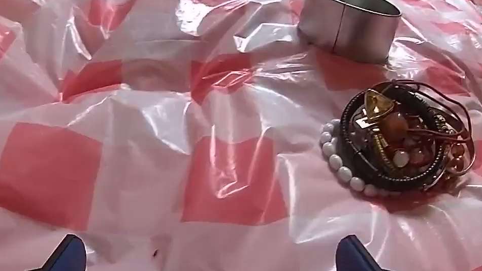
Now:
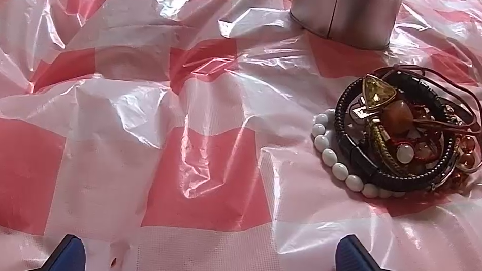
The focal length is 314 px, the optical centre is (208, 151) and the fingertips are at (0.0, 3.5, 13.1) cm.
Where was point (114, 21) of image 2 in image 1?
[137, 34]
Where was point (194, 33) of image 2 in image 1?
[212, 47]
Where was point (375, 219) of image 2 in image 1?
[375, 215]
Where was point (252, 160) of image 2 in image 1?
[271, 165]
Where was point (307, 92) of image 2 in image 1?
[315, 103]
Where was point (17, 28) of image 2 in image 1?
[44, 38]
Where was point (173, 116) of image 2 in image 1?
[200, 126]
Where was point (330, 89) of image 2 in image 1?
[336, 100]
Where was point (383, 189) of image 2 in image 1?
[382, 189]
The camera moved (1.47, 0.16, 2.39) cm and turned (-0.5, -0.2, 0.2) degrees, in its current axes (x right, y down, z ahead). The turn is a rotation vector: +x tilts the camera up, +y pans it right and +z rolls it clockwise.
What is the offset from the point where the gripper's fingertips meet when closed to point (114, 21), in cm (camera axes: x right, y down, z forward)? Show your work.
Same point in image 1: (137, 34)
Lens distortion: too large to triangulate
Estimated depth: about 22.8 cm
Right of the camera: about -7.6 cm
Down from the camera: about -10.4 cm
Offset = (right, down, depth) - fingertips = (-7.6, -10.4, 22.8) - (0.0, 3.5, 13.1) = (-7.6, -13.9, 9.7) cm
If I closed now, would that point be between the fingertips? no
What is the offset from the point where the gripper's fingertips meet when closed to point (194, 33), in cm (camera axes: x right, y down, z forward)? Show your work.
Same point in image 1: (212, 47)
Lens distortion: small
Without the rotation = (212, 47) rotated by (0.5, 0.2, -0.2) degrees = (213, 44)
Parallax in x = 213 - 194 = 19 px
Pixels from centre = 213 - 208 = 5 px
Depth = (focal length * move right - pixels from centre * move ahead) / parallax = (314 * 1.47 - 5 * 2.39) / 19 = (461.58 - 11.95) / 19 = 449.63 / 19 = 23.7 cm
Right of the camera: about -1.1 cm
Down from the camera: about -9.3 cm
Offset = (right, down, depth) - fingertips = (-1.1, -9.3, 23.7) - (0.0, 3.5, 13.1) = (-1.1, -12.8, 10.6) cm
If I closed now, would that point be between the fingertips? no
